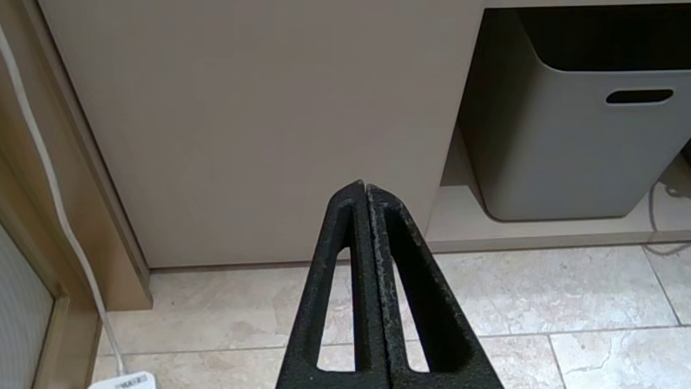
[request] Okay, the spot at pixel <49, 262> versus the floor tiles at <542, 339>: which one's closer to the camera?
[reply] spot at pixel <49, 262>
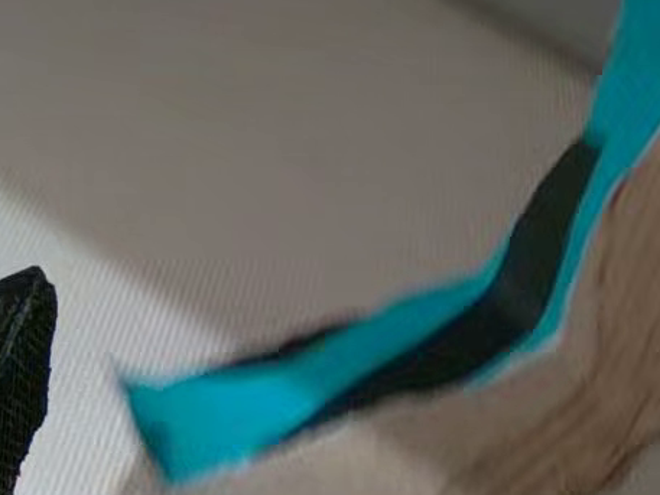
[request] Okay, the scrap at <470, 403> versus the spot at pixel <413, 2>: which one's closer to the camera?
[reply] scrap at <470, 403>
